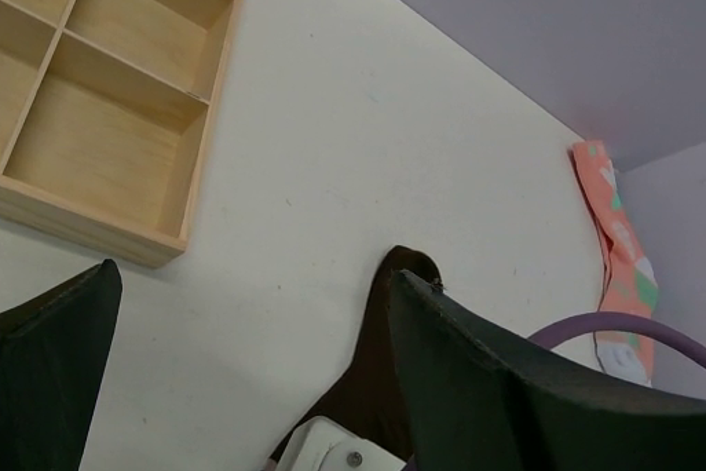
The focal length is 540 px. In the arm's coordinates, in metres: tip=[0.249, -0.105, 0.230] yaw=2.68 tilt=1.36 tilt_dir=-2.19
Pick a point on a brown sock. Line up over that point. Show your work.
Brown sock: pixel (364, 401)
Going straight down, the gripper lands at: (49, 370)
Offset right in the image ≈ 0.240 m
Offset up in the image ≈ -0.002 m
Image right, in the arm's axes = (cos(yaw), sin(yaw)) = (cos(2.68), sin(2.68)) = (-0.895, 0.445)
Image up, in the arm's axes = (-sin(yaw), cos(yaw)) = (-0.445, -0.895)
Move = offset right × image right + offset up × image up = 0.240 × (-0.895, 0.445) + (-0.002) × (-0.445, -0.895) = (-0.214, 0.109) m
Target = tip + move = (0.249, -0.105) + (-0.214, 0.109) = (0.035, 0.004) m
Distance to move = √((-0.214)² + 0.109²) = 0.240 m
Lined up already (within 0.02 m)? 0.240 ≥ 0.02, so no
